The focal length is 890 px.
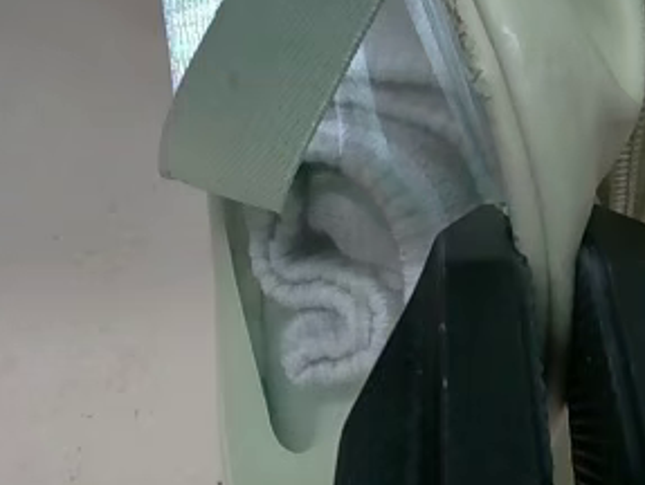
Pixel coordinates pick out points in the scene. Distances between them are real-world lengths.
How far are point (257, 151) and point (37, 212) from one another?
9.3 cm

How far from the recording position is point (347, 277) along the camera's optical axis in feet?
0.472

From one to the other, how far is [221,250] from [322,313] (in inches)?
2.13

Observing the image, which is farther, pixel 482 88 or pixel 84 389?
pixel 84 389

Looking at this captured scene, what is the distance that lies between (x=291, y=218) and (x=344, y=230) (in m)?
0.013

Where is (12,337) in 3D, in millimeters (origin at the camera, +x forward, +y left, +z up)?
(193, 62, -19)

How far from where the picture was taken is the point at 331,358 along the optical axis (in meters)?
0.147

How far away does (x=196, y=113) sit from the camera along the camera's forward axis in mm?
137

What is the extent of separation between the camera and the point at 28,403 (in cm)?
18.6

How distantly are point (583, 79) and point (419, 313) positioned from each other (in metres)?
0.027

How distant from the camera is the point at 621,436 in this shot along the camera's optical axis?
0.064m

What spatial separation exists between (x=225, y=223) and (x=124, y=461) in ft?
0.169

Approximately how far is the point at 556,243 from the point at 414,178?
0.173 feet

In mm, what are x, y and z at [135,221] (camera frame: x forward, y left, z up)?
(209, 42, 5)

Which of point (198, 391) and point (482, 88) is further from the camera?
point (198, 391)

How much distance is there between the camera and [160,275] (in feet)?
0.665

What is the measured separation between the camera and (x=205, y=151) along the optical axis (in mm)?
139

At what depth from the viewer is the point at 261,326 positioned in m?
0.165

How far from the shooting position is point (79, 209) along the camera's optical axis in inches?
8.28

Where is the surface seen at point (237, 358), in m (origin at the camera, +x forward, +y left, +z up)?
(0.176, 0.016, -0.022)
